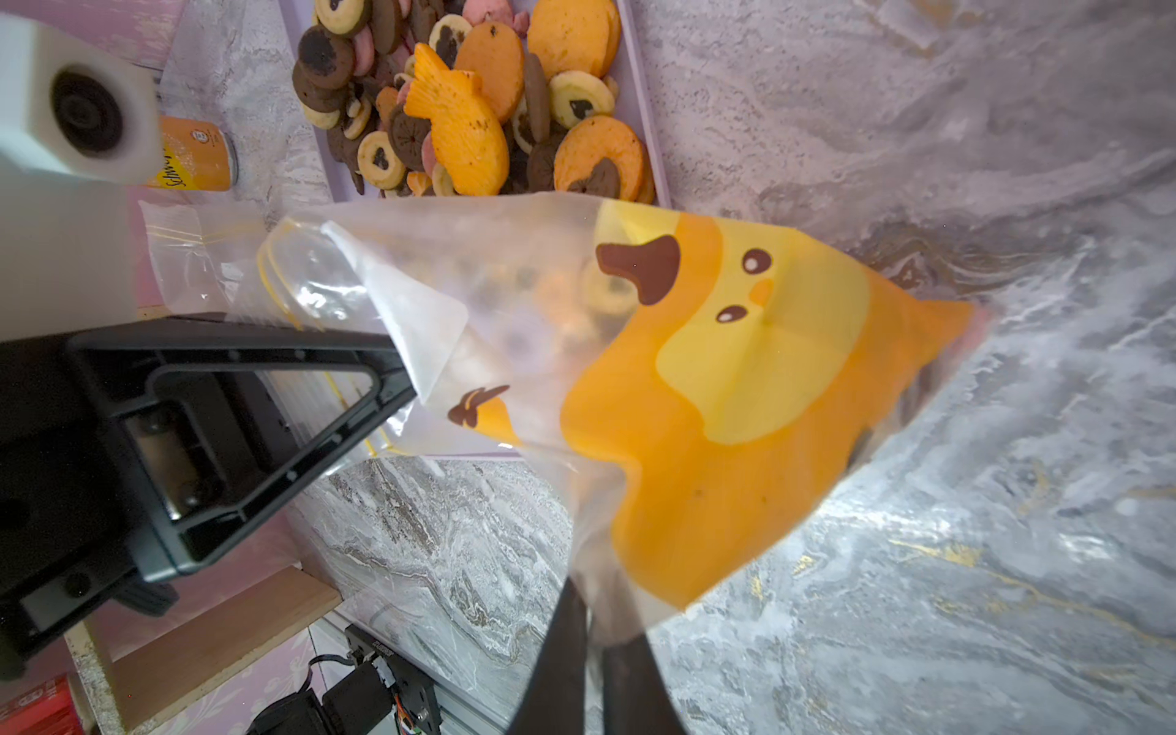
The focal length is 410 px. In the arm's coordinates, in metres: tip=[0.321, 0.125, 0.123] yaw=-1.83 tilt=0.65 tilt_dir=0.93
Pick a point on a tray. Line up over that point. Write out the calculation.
Tray: at (634, 113)
Going straight down, the gripper lands at: (737, 430)
Gap right in the picture ≈ -0.052 m
Gap up in the picture ≈ 0.127 m
Picture right, in the arm's axes = (cos(yaw), sin(yaw)) = (cos(-1.83), sin(-1.83)) = (-0.256, -0.967)
Picture up, in the arm's axes = (-sin(yaw), cos(yaw)) = (0.967, -0.256)
Move = gap right × picture right + gap up × picture up = -0.052 × (-0.256, -0.967) + 0.127 × (0.967, -0.256) = (0.136, 0.018) m
Target = tip + move = (0.321, 0.125) + (0.136, 0.018) = (0.457, 0.143) m
Length of the move = √(0.136² + 0.018²) = 0.137 m
Lined up before the move (within 0.02 m)? 0.137 ≥ 0.02, so no
